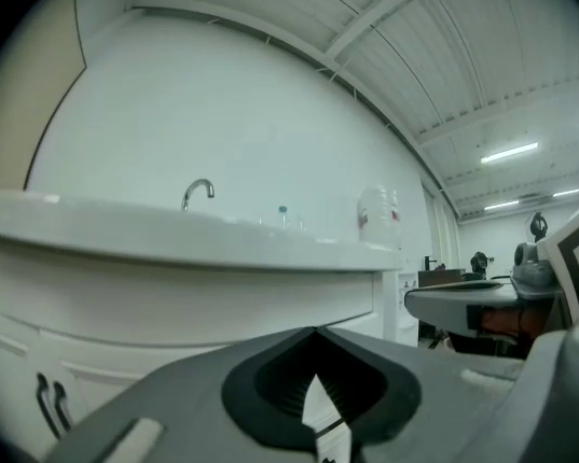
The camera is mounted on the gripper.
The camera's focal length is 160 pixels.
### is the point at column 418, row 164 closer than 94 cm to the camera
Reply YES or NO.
NO

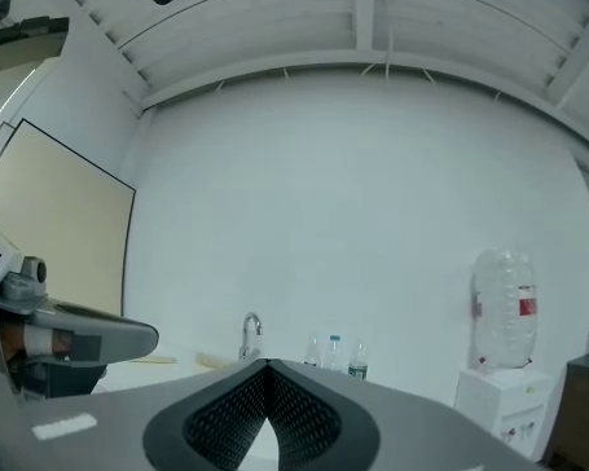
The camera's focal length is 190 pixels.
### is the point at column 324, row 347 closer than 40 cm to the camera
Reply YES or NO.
NO

